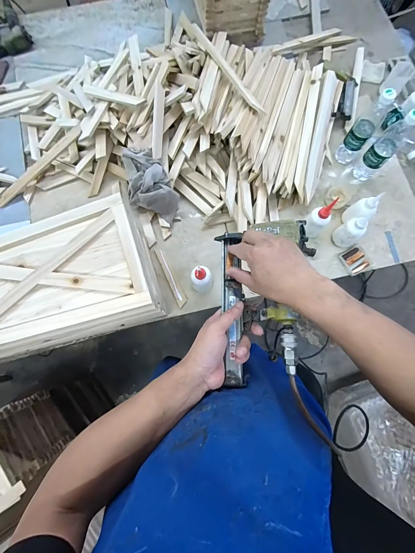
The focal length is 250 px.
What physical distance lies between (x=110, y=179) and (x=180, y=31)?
0.60m

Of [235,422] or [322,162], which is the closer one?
[235,422]

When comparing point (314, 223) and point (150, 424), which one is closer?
point (150, 424)

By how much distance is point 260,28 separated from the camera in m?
0.86

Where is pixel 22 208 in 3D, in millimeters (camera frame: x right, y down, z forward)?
(-587, -217, 807)

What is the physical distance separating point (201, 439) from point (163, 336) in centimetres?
110.7

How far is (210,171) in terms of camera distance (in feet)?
2.47

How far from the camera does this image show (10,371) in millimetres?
1319

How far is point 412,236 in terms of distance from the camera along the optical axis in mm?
760

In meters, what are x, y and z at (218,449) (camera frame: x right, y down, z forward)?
(0.012, 0.190, 0.279)

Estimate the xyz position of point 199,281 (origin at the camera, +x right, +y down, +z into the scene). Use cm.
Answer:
(-2.2, 1.4, 66.1)

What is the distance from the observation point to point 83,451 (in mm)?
332

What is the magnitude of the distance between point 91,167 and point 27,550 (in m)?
0.85

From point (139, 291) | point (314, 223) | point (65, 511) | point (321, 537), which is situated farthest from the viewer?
point (314, 223)

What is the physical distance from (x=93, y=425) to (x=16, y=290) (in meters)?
0.33

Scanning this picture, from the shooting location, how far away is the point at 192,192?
80.2cm

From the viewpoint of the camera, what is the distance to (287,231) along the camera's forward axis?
1.397 feet

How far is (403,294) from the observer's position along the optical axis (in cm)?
137.8

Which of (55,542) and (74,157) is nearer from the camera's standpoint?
(55,542)

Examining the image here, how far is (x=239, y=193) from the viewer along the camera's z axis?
0.76 metres

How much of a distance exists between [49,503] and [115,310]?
28.9 cm

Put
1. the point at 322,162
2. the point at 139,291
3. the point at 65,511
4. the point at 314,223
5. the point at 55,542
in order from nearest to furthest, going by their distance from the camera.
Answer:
the point at 55,542, the point at 65,511, the point at 139,291, the point at 314,223, the point at 322,162

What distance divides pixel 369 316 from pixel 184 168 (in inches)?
25.56
